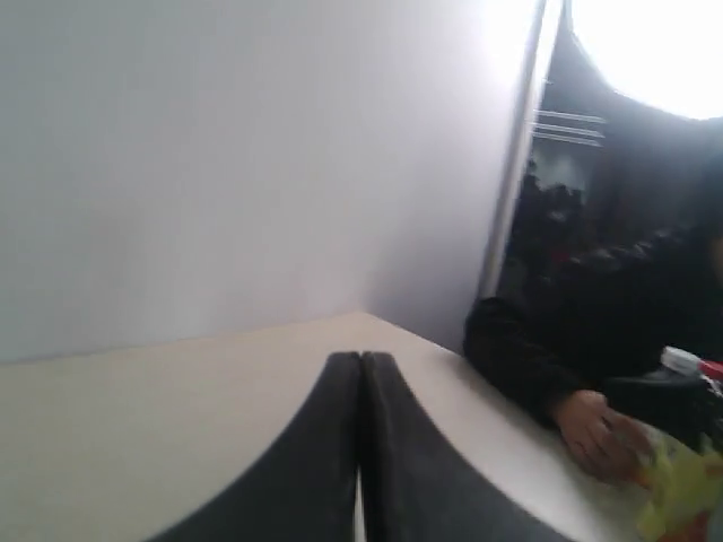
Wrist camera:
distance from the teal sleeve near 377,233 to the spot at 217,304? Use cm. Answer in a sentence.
This image doesn't seem to have a teal sleeve in it.
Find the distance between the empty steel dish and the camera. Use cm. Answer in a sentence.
This photo doesn't show any empty steel dish.
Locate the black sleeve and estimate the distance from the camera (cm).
531,350, 84.2 centimeters
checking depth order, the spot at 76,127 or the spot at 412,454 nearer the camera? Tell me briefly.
The spot at 412,454, by the look of it.
